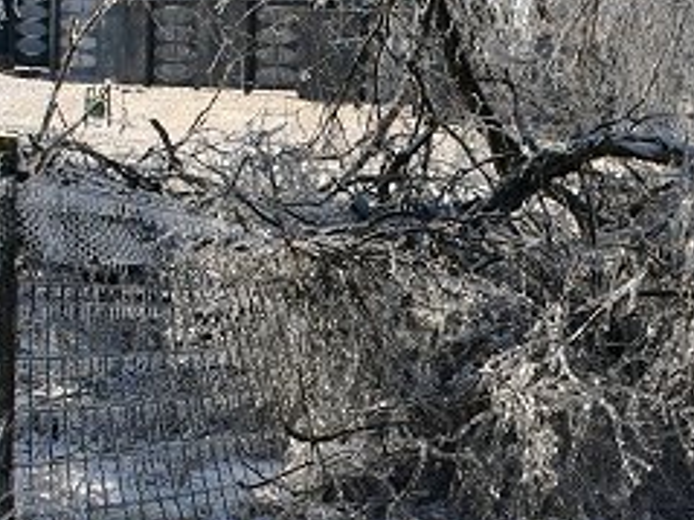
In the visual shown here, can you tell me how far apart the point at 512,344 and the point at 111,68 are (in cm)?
3096

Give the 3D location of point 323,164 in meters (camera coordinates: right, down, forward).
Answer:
(-0.10, -0.44, 7.34)

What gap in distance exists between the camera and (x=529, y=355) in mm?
5377

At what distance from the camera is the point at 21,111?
82.2 ft

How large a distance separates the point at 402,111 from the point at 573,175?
1.35 metres

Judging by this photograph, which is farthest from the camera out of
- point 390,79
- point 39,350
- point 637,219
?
point 390,79

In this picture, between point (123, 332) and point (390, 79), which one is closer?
point (123, 332)

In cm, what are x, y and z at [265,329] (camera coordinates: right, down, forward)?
(-27, 23, 539)

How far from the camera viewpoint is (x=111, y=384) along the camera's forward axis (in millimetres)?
4974

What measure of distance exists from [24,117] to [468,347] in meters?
19.1

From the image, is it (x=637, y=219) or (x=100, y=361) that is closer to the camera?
(x=100, y=361)

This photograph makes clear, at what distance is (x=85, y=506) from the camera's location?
4802 millimetres

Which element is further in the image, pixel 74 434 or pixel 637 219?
pixel 637 219

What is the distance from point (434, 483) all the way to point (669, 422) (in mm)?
846

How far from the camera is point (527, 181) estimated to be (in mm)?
6167

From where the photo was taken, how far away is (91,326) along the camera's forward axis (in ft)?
16.2

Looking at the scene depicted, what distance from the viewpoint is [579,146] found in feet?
20.2

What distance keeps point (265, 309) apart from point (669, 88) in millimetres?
3406

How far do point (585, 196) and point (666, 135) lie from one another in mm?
410

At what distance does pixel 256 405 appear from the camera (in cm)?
543

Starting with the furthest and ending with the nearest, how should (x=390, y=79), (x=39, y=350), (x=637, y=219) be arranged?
(x=390, y=79), (x=637, y=219), (x=39, y=350)

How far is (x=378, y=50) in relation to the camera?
8.11 meters

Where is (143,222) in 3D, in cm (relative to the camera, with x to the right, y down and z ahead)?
(-64, -12, 515)
